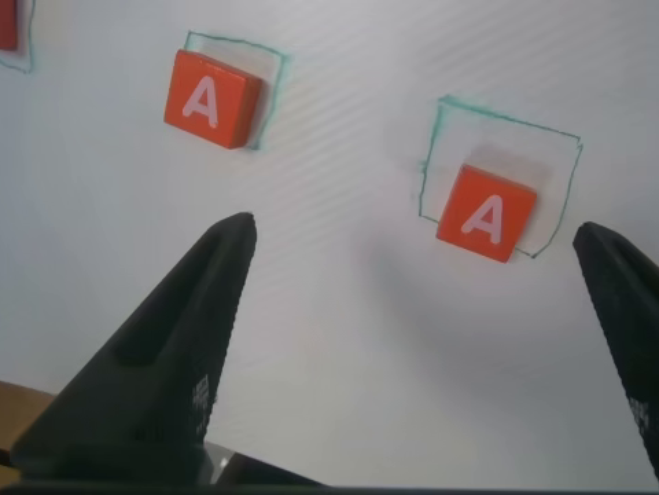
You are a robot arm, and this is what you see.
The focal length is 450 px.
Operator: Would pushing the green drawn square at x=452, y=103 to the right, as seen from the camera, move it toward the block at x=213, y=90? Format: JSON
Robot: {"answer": "no"}
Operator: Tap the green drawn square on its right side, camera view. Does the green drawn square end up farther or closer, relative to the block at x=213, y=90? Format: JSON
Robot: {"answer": "closer"}
